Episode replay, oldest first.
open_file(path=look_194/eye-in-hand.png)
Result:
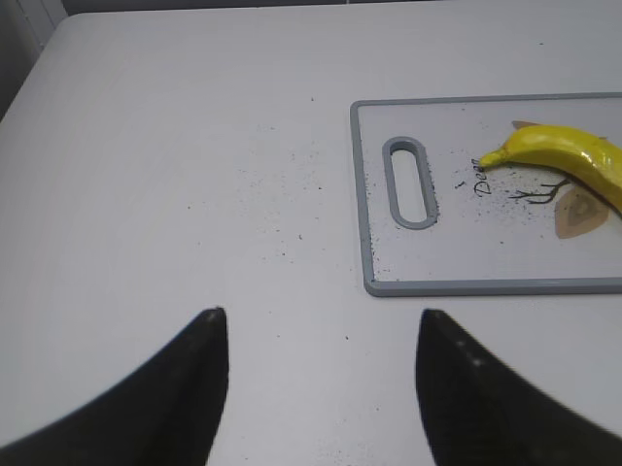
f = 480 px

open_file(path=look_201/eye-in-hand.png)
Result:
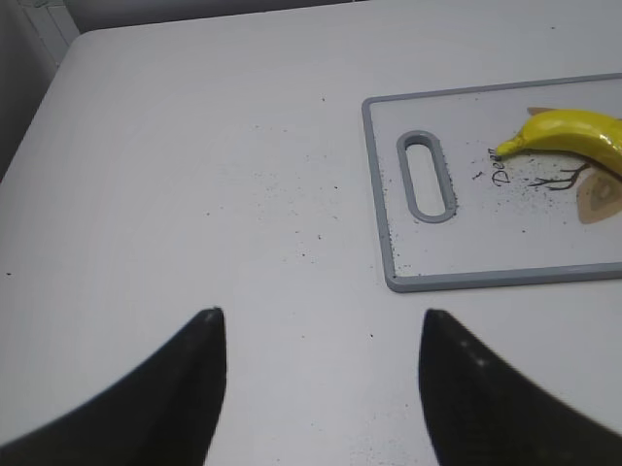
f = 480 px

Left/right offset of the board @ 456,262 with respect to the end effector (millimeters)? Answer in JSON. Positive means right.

{"right_mm": 107}

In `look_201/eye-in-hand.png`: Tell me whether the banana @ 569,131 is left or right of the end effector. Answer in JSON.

{"value": "right"}

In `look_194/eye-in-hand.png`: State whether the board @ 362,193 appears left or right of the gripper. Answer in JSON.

{"value": "right"}

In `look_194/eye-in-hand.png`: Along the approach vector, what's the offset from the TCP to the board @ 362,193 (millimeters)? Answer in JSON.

{"value_mm": 306}

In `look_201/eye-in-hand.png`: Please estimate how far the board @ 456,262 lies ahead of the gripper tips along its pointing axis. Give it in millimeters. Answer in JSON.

{"value_mm": 235}

